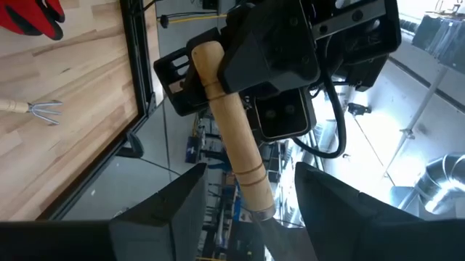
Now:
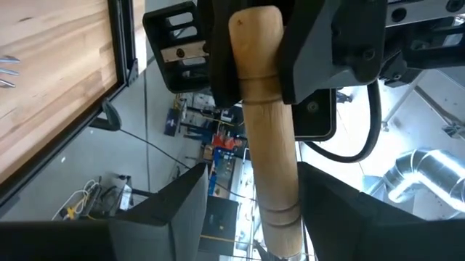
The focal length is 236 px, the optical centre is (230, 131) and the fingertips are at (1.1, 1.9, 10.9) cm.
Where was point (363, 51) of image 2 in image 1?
[301, 58]
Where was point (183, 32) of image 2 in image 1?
[184, 69]
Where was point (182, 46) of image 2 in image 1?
[182, 79]
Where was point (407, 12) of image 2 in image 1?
[327, 27]
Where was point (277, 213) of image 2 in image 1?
[244, 174]
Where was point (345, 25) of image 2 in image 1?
[283, 45]
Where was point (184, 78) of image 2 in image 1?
[191, 106]
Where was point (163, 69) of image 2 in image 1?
[172, 98]
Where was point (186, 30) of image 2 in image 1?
[185, 68]
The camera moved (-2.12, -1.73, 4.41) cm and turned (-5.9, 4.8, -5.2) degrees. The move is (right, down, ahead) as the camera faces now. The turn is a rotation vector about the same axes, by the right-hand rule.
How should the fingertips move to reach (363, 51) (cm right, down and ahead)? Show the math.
Same point in image 1: (301, 58)
Lens distortion: small
With the camera's turn undone = (301, 58) rotated by (5.9, -4.8, 5.2) degrees = (290, 39)
Parallax in x = 290 - 363 = -73 px
Pixels from centre = 290 - 230 = 60 px
Depth = (focal length * move right - pixels from centre * move ahead) / parallax = (236 * (-2.12) - 60 * 4.41) / (-73) = (-500.32 - 264.6) / (-73) = -764.92 / (-73) = 10.5 cm
Right of the camera: about 6.0 cm
Down from the camera: about -3.7 cm
Offset = (right, down, depth) - fingertips = (6.0, -3.7, 10.5) - (1.1, 1.9, 10.9) = (4.9, -5.6, -0.4) cm
Between the fingers? no
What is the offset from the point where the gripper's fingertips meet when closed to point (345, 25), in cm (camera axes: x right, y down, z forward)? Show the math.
Same point in image 1: (283, 45)
Lens distortion: small
With the camera's turn undone = (283, 45) rotated by (5.9, -4.8, 5.2) degrees = (273, 23)
Parallax in x = 273 - 345 = -72 px
Pixels from centre = 273 - 230 = 43 px
Depth = (focal length * move right - pixels from centre * move ahead) / parallax = (236 * (-2.12) - 43 * 4.41) / (-72) = (-500.32 - 189.63) / (-72) = -689.95 / (-72) = 9.6 cm
Right of the camera = (x - centre x) * depth / focal length = (345 - 230) * 9.6 / 236 = 4.7 cm
Down from the camera = (y - centre y) * depth / focal length = (25 - 131) * 9.6 / 236 = -4.3 cm
Offset = (right, down, depth) - fingertips = (4.7, -4.3, 9.6) - (1.1, 1.9, 10.9) = (3.6, -6.2, -1.3) cm
Between the fingers? no
